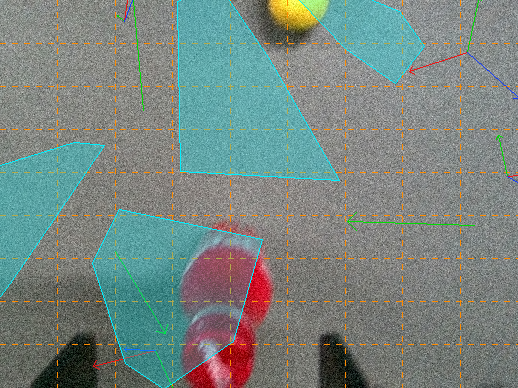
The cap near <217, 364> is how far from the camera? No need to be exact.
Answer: 13cm
